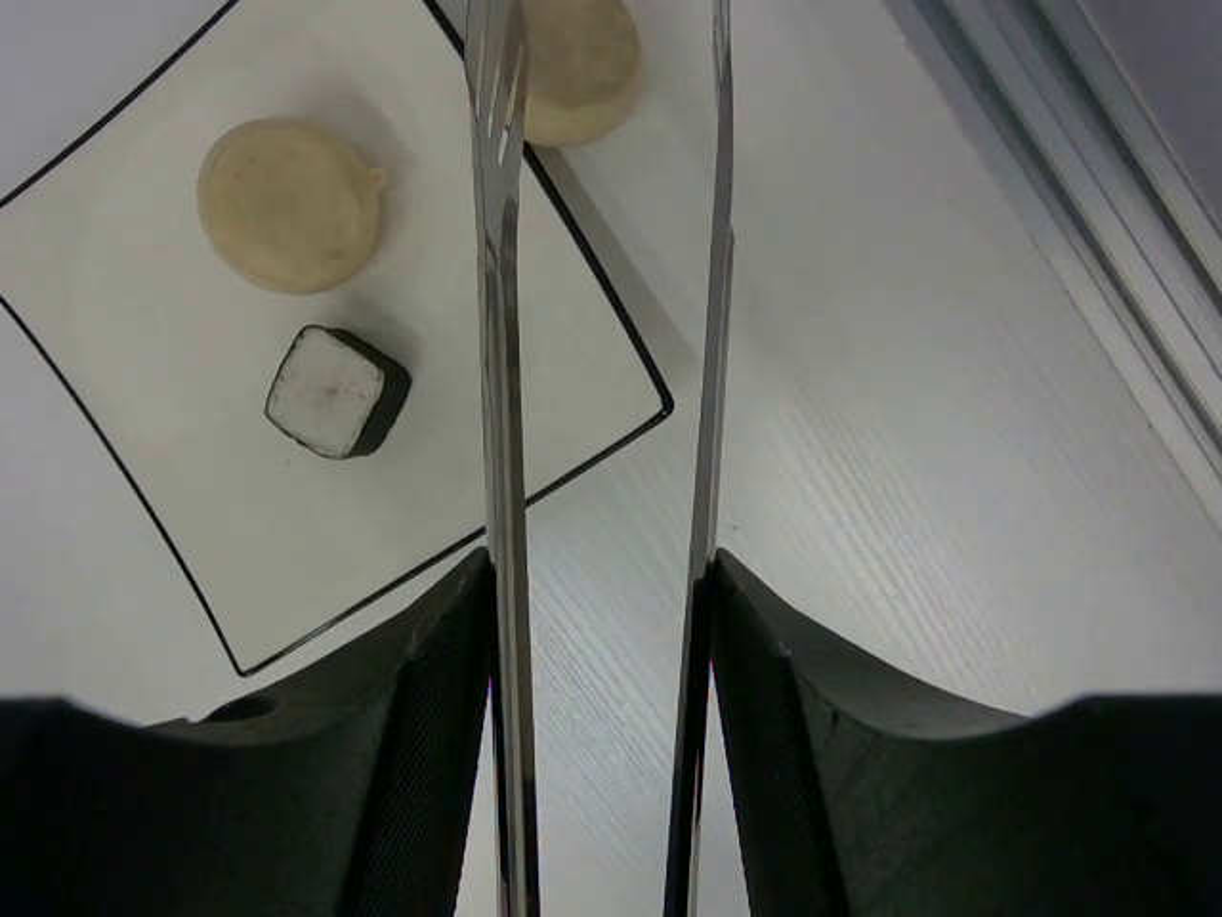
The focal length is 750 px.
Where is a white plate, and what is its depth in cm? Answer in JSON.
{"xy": [291, 539], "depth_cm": 31.4}
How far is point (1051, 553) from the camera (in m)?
0.272
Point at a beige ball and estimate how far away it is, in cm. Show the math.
Pixel: (287, 190)
Opposite edges: (198, 196), (378, 216)
Apparent size = sqrt((378 - 198)**2 + (216 - 196)**2) = 181 px
Physical size ~ 5.8 cm
Distance from the camera = focal length * physical size / apparent size = 750 * 5.8 / 181 = 24.0 cm
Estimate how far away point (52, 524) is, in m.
0.337
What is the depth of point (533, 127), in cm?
24.7
